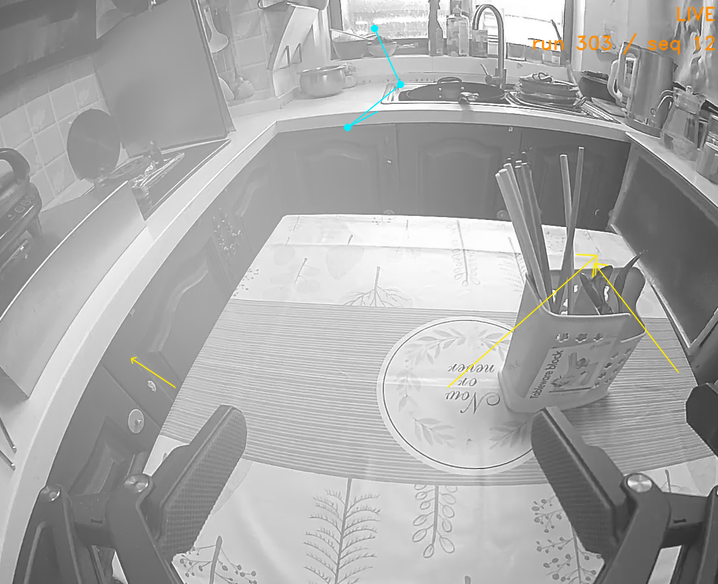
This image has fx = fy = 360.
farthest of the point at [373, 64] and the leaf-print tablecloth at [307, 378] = the point at [373, 64]
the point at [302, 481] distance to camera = 11.9 inches
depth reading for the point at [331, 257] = 22.1 inches
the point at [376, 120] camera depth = 35.8 inches
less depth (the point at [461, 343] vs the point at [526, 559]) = the point at [526, 559]
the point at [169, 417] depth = 14.4 inches
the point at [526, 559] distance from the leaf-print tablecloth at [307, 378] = 11.7 inches
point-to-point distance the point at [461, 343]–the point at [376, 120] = 29.1 inches
